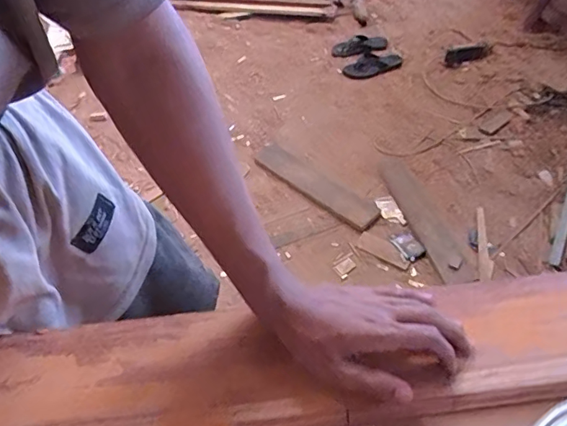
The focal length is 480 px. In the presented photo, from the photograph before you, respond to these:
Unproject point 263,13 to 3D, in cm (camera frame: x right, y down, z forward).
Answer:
(-11.4, -111.8, 274.7)

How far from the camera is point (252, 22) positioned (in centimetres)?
273.8

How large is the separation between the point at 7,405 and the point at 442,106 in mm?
2169

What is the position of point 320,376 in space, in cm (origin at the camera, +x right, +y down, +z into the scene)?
(3.0, 13.1, 38.5)

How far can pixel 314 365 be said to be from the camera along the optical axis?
386 millimetres

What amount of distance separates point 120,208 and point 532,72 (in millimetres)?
2372

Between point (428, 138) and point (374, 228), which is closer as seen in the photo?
point (374, 228)

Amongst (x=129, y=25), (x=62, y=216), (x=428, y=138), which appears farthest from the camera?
(x=428, y=138)

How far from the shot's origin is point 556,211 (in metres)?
1.726

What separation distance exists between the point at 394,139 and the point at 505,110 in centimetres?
62.0

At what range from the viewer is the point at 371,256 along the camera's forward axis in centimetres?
158.5

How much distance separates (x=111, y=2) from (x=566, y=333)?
444mm

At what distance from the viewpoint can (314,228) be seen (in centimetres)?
170.0

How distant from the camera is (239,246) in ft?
1.238

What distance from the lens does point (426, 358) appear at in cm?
40.6

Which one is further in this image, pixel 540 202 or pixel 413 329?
pixel 540 202

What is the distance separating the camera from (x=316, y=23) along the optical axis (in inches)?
102.59

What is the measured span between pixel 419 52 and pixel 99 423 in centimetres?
257.6

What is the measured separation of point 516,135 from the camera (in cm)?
199.5

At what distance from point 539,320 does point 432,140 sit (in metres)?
1.637

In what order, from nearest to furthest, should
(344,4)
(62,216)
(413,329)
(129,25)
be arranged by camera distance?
(129,25) < (413,329) < (62,216) < (344,4)

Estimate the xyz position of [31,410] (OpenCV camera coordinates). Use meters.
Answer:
(-0.203, 0.159, 0.381)

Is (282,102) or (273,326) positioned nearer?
(273,326)
